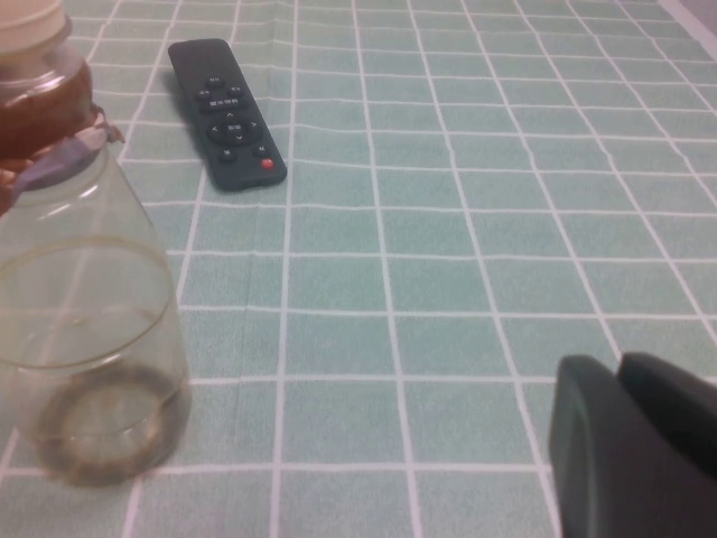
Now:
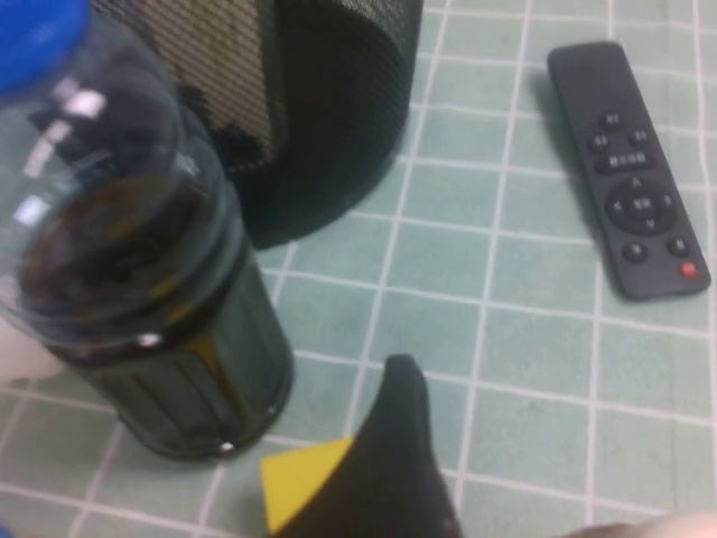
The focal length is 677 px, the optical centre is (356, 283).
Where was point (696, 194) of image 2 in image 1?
[284, 129]
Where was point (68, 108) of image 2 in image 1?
out of view
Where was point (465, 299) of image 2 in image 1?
hidden
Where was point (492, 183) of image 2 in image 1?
[122, 132]
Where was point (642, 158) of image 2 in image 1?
[235, 101]
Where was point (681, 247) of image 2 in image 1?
[262, 150]
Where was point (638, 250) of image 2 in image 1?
[228, 153]
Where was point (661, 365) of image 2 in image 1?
[246, 225]
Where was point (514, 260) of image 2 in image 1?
[134, 175]
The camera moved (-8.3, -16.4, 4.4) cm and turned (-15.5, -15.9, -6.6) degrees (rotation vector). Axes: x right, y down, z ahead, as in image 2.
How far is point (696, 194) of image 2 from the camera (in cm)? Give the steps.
In image 1: (284, 129)
Lens distortion: small
Corrected for the turn = (284, 129) rotated by (15.5, 15.9, 6.6) degrees = (509, -83)
Disparity in y = -83 - 194 = -277 px
Pixels from centre = -83 - 283 = -366 px
Depth = (focal length · move down - pixels from centre · move ahead) / disparity = (677 · (-16.4) - (-366) · 4.4) / (-277) = (-11102.8 - (-1610.4)) / (-277) = -9492.4 / (-277) = 34.3 cm
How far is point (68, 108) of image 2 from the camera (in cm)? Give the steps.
In image 1: out of view, so can't triangulate
Depth by eye ≈ 13.7 cm
